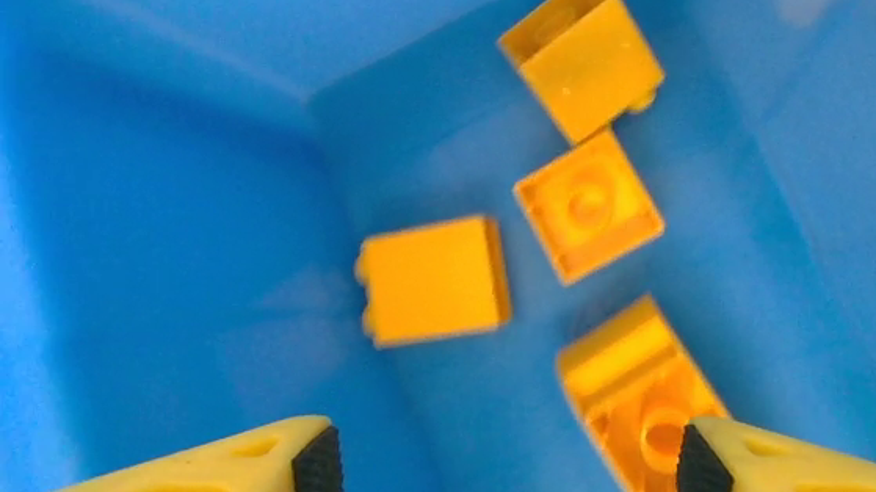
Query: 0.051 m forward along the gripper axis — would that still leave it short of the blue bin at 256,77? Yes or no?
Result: Yes.
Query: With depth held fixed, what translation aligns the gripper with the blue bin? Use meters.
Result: 0.077 m left; 0.029 m up.
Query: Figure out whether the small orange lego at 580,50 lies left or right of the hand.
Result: Right.
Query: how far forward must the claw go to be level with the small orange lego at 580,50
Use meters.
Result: About 0.098 m.
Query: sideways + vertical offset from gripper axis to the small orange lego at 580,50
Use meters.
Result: 0.019 m right; 0.040 m up.
